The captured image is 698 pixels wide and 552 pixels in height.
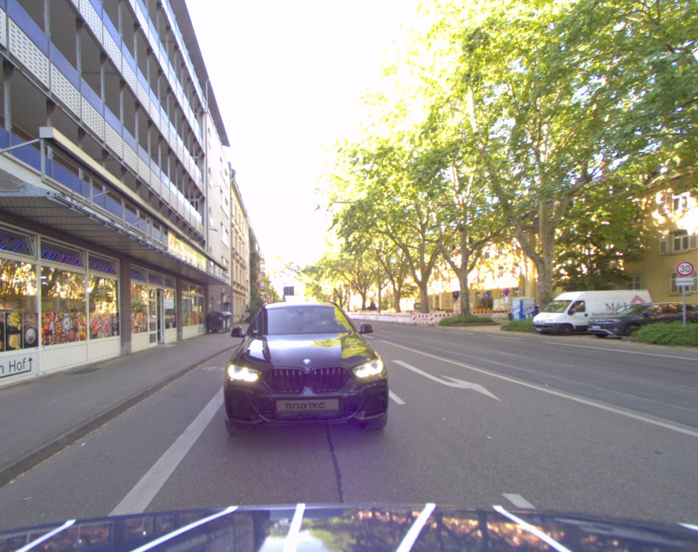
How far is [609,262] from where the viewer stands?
34.3 metres

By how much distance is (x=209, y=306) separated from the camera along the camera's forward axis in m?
23.8

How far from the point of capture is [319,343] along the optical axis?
532 centimetres

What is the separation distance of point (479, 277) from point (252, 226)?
3370 centimetres

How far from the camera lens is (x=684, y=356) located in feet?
45.4

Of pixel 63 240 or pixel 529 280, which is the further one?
pixel 529 280

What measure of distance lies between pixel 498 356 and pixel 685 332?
319 inches

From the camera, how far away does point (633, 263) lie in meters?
34.2

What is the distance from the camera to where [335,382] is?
3.94 meters

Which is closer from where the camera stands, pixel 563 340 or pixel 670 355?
pixel 670 355

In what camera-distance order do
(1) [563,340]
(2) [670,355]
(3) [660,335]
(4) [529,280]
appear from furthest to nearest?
1. (4) [529,280]
2. (1) [563,340]
3. (3) [660,335]
4. (2) [670,355]

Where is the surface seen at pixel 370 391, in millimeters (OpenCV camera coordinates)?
(206, 1316, 4314)

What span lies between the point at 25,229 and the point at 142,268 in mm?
6081

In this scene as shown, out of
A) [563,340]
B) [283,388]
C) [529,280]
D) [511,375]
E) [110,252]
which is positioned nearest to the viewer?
[283,388]

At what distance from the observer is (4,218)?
6.08 metres

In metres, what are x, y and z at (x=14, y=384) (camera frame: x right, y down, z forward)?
(-6.27, 2.01, 6.25)

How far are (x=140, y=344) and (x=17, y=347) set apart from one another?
20.5 feet

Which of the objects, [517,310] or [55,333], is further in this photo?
[517,310]

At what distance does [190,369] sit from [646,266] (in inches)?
1406

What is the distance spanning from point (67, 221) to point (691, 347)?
64.6 feet

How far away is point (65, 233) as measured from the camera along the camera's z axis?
753cm

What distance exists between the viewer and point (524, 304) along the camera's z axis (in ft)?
100.0

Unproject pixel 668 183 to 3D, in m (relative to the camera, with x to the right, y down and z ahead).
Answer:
(22.28, -6.31, 31.31)
